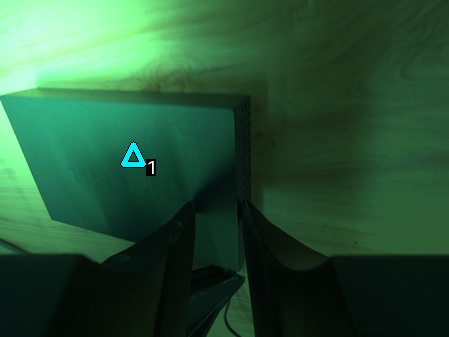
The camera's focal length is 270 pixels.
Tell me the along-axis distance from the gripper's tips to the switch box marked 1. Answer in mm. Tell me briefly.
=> Around 21 millimetres to go.
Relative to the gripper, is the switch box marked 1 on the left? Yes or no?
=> Yes
